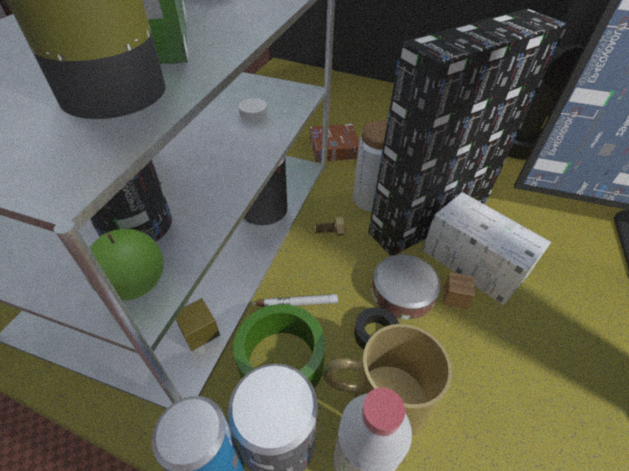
Distance of the box @ <483, 246> from the lens?
0.498 m
Along the viewing direction, how far away is the cap @ <253, 109>?
0.537 m
Who is nearer to the camera, the surface at <417, 293> or the bottle @ <372, 438>?
the bottle @ <372, 438>
